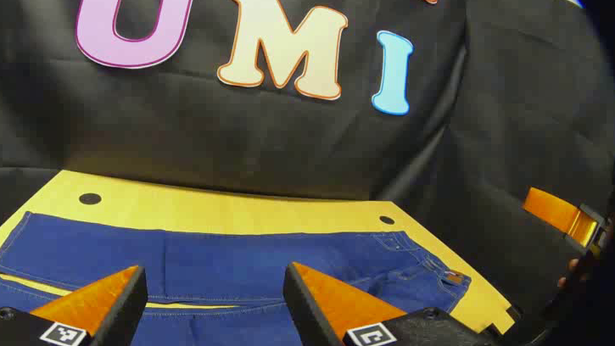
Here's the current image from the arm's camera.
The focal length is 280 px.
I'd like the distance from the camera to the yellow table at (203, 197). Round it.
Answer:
Roughly 61 centimeters
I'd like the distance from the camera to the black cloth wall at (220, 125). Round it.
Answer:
Roughly 59 centimeters
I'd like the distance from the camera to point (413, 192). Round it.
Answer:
Roughly 87 centimeters
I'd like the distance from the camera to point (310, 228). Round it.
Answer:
Roughly 61 centimeters
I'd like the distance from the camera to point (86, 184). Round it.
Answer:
Roughly 48 centimeters
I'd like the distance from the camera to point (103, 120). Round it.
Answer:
Roughly 48 centimeters
